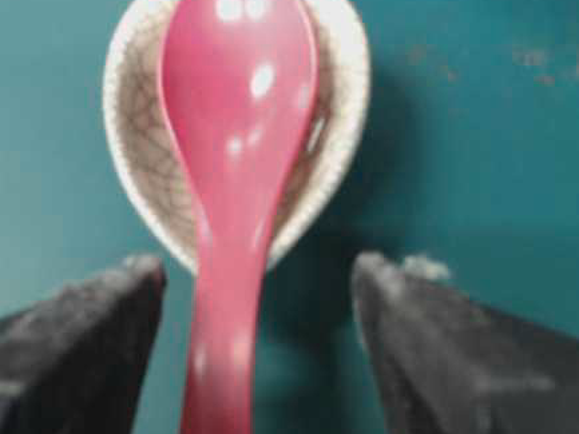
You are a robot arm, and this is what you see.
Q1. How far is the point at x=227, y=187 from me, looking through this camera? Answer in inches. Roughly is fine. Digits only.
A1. 7

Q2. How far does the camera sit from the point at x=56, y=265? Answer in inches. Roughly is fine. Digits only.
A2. 8

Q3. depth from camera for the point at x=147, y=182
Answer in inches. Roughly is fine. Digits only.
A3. 8

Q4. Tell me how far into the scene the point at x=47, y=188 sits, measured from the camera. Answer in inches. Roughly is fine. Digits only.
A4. 9

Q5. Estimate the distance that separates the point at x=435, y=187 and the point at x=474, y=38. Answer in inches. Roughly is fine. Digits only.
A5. 2

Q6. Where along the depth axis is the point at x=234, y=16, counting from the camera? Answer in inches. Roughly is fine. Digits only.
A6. 8

